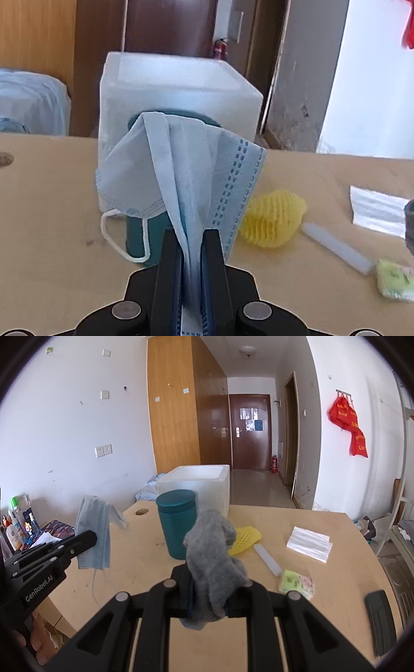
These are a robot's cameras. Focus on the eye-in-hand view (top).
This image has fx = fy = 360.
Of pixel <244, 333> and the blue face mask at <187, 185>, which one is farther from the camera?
blue face mask at <187, 185>
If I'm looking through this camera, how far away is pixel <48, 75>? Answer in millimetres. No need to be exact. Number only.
1573
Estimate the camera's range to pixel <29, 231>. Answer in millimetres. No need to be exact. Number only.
373
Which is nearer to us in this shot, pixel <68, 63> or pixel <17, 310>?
pixel <17, 310>
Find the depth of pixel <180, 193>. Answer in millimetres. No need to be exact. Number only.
116
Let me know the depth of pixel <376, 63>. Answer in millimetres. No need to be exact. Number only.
1660
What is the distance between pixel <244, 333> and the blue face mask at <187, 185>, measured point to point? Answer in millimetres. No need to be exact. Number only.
52
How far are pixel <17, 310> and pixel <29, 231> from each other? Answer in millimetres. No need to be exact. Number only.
118
